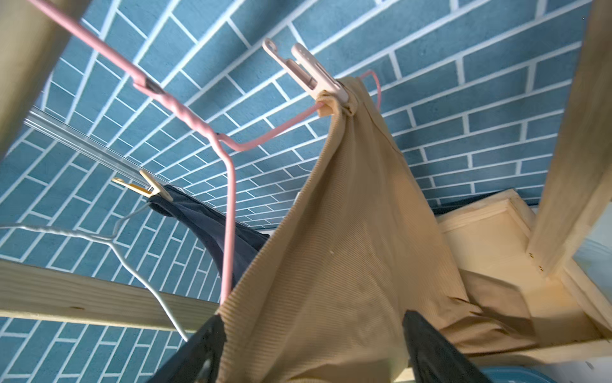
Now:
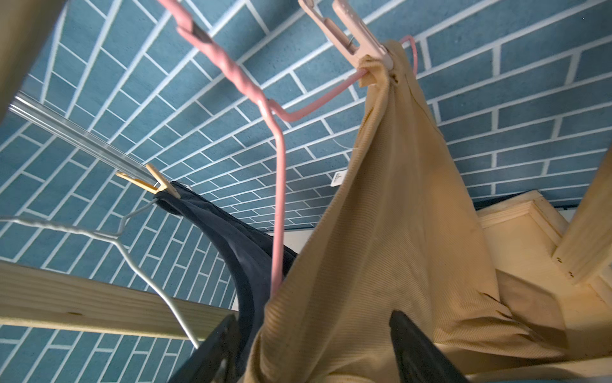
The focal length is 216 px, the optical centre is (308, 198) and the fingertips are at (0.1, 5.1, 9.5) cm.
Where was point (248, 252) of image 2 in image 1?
[238, 251]
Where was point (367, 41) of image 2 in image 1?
[323, 79]
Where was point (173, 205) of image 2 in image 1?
[166, 208]
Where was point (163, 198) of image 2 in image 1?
[155, 202]
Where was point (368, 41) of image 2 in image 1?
[324, 79]
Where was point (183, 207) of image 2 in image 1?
[175, 210]
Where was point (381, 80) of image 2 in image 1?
[336, 112]
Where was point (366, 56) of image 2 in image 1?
[323, 91]
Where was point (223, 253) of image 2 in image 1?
[212, 253]
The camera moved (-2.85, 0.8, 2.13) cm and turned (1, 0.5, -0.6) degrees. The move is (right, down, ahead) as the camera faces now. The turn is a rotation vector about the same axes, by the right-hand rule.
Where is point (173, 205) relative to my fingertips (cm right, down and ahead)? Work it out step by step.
In image 1: (166, 208)
Lens distortion: small, but non-square pixels can throw off triangulation
Depth ≈ 28.2 cm
Right of the camera = (x − centre x) × depth / focal length = (173 − 308) × 28.2 / 216 = -17.6 cm
Down from the camera = (y − centre y) × depth / focal length = (205 − 198) × 28.2 / 216 = 0.9 cm
Offset = (right, down, depth) − fingertips = (-17.6, 0.9, 28.2) − (0.1, 5.1, 9.5) = (-17.7, -4.2, 18.7) cm
Would the fingertips close on that exact spot? no
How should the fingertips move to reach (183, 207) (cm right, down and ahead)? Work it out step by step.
In image 1: (175, 210)
Lens distortion: small
Corrected for the turn = (175, 210) rotated by (-1, -0.5, 0.6) degrees = (172, 212)
Parallax in x = 172 − 183 = -11 px
Pixels from centre = 172 − 308 = -136 px
Depth = (focal length × move right − pixels from centre × move ahead) / parallax = (216 × (-2.85) − (-136) × 2.13) / (-11) = (-615.6 − (-289.68)) / (-11) = -325.92 / (-11) = 29.6 cm
Right of the camera ≈ -17.3 cm
Down from the camera ≈ 1.2 cm
Offset = (right, down, depth) − fingertips = (-17.3, 1.2, 29.6) − (0.1, 5.1, 9.5) = (-17.4, -3.9, 20.1) cm
Would the fingertips close on that exact spot? no
